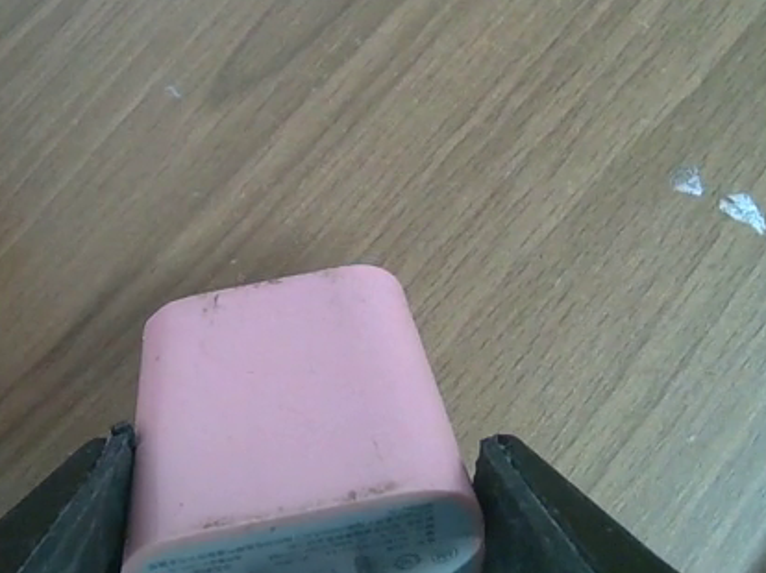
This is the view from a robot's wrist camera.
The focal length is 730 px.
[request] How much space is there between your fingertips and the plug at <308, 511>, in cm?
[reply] 1.9cm
